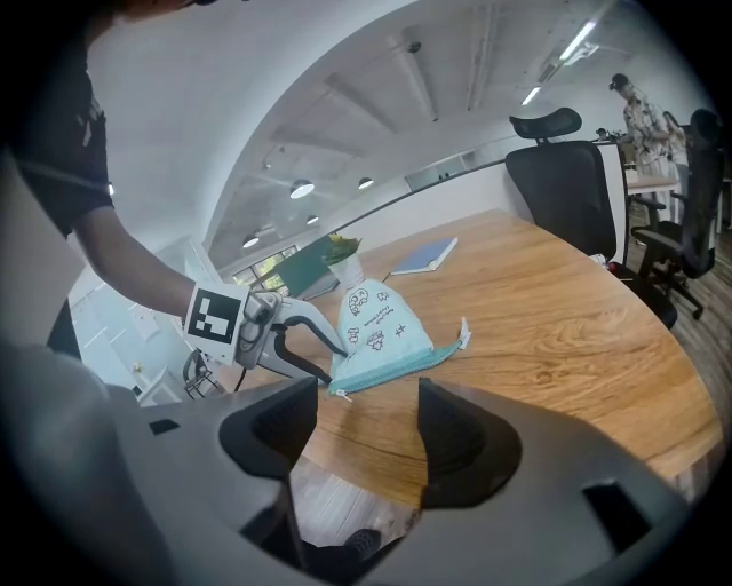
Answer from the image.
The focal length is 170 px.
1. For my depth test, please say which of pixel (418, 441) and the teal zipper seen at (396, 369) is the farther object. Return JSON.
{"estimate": "teal zipper seen at (396, 369)"}
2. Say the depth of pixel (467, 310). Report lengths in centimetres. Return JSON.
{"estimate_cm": 23.0}
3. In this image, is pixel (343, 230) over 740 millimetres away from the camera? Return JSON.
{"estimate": true}
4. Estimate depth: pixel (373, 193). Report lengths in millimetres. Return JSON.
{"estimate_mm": 5596}
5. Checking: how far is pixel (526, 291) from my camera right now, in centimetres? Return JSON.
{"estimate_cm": 19.7}
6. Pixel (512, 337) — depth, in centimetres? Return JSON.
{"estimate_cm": 15.6}
